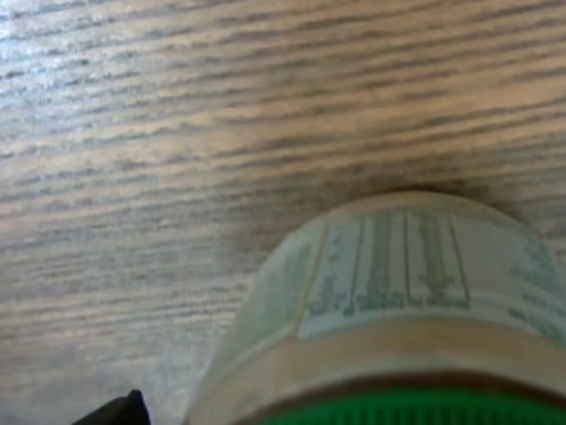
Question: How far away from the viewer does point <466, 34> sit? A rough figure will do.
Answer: 101mm.

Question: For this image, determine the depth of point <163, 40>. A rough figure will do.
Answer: 111mm.

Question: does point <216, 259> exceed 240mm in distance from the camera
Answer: No.

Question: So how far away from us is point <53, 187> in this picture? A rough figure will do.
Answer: 125mm.

